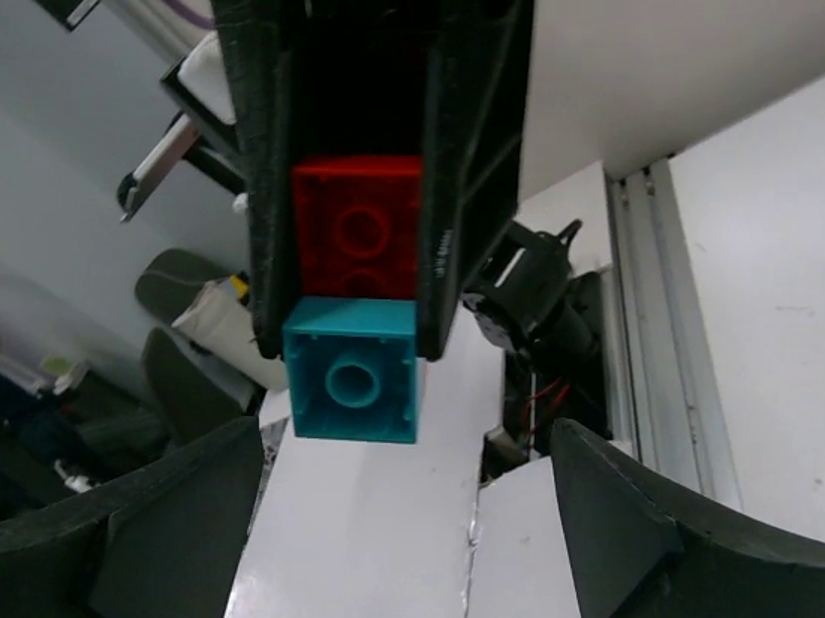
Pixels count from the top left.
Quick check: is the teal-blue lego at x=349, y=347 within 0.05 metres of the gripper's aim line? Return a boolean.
true
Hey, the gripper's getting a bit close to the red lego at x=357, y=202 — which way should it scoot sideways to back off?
right
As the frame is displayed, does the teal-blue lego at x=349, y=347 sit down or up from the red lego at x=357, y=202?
down
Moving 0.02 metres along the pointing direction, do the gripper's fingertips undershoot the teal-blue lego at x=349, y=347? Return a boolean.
false
